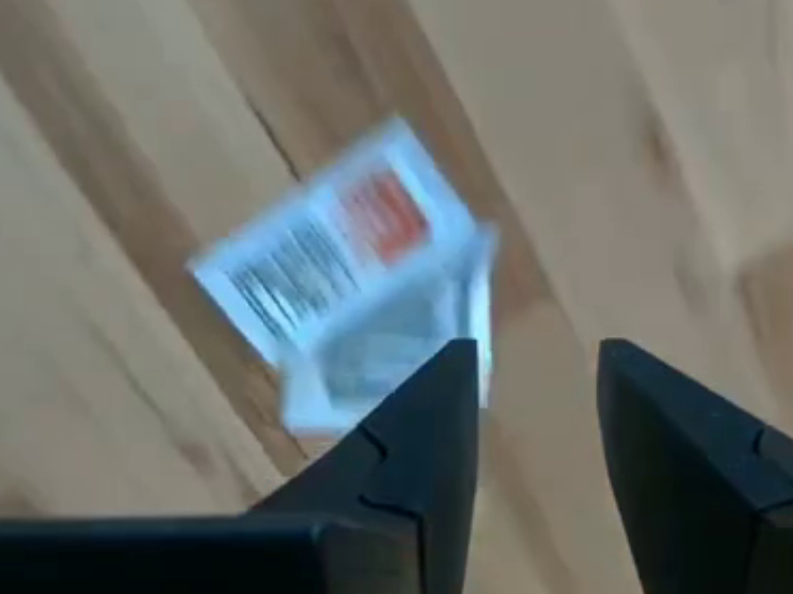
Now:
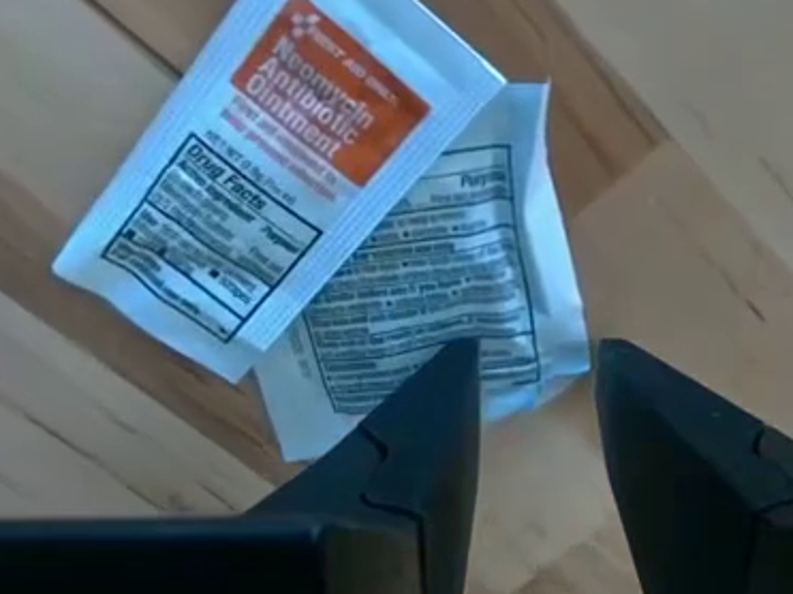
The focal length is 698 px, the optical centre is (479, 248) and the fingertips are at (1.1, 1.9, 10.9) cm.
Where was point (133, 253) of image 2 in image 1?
[247, 277]
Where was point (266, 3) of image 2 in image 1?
[367, 163]
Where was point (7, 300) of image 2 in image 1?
[152, 291]
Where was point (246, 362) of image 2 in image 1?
[285, 354]
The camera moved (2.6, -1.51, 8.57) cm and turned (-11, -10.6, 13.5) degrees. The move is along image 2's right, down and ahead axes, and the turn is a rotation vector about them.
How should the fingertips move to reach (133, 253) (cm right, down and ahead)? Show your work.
Same point in image 1: (247, 277)
Lens distortion: small
Without the rotation = (247, 277) rotated by (11, 10.6, -13.5) degrees = (379, 181)
Shift in x = 379 - 133 = 246 px
Pixels from centre = 379 - 479 = -100 px
Depth = (focal length × move right - pixels from centre × move ahead) / shift = (698 × 2.6 - (-100) × 8.57) / 246 = (1814.8 - (-857)) / 246 = 2671.8 / 246 = 10.9 cm
Right of the camera = (x - centre x) × depth / focal length = (133 - 479) × 10.9 / 698 = -5.4 cm
Down from the camera = (y - centre y) × depth / focal length = (253 - 248) × 10.9 / 698 = 0.1 cm
From the fingertips = (right, down, depth) - fingertips = (-5.4, 0.1, 10.9) - (1.1, 1.9, 10.9) = (-6.5, -1.8, 0.0) cm
Is that point where the fingertips would close? no
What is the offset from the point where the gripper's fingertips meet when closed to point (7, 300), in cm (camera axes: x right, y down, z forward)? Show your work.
Same point in image 1: (152, 291)
Lens distortion: small
Without the rotation = (152, 291) rotated by (11, 10.6, -13.5) degrees = (301, 215)
Shift in x = 301 - 7 = 294 px
Pixels from centre = 301 - 479 = -178 px
Depth = (focal length × move right - pixels from centre × move ahead) / shift = (698 × 2.6 - (-178) × 8.57) / 294 = (1814.8 - (-1525.46)) / 294 = 3340.26 / 294 = 11.4 cm
Right of the camera = (x - centre x) × depth / focal length = (7 - 479) × 11.4 / 698 = -7.7 cm
Down from the camera = (y - centre y) × depth / focal length = (300 - 248) × 11.4 / 698 = 0.8 cm
From the fingertips = (right, down, depth) - fingertips = (-7.7, 0.8, 11.4) - (1.1, 1.9, 10.9) = (-8.8, -1.1, 0.5) cm
Is that point where the fingertips would close? no
